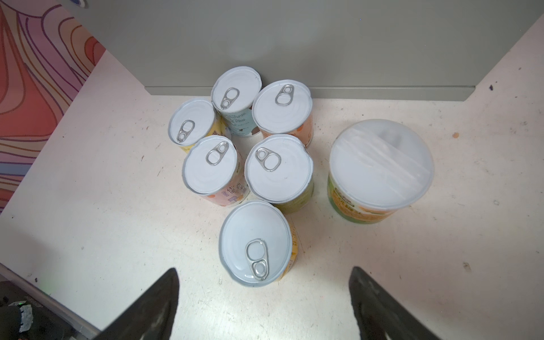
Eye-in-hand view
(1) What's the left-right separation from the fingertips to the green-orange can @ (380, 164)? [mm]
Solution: right 98
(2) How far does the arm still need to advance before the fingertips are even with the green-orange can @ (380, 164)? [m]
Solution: 0.076
